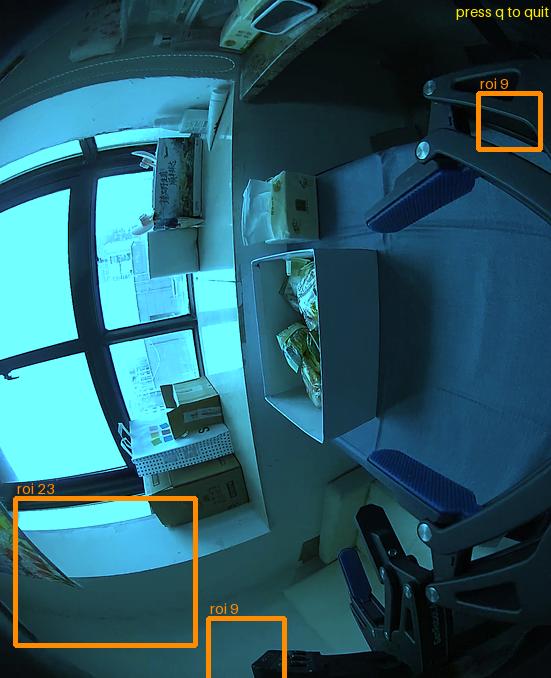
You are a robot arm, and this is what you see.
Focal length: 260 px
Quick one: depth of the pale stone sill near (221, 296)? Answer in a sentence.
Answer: In camera coordinates, the pale stone sill near (221, 296) has a depth of 26.3 in.
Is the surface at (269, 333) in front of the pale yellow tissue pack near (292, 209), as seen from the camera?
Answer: no
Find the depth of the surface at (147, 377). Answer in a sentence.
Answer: The surface at (147, 377) has a depth from the camera of 40.4 in.
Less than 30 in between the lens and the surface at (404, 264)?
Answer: yes
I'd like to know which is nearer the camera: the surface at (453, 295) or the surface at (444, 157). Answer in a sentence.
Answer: Depth-wise, of the surface at (453, 295) and the surface at (444, 157), the nearer is the surface at (444, 157).
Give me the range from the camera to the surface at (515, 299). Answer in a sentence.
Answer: From where the picture was taken, the surface at (515, 299) is about 8.1 in away.
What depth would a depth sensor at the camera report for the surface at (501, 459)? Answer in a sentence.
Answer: Seen from the camera, the surface at (501, 459) lies at a depth of 9.3 in.
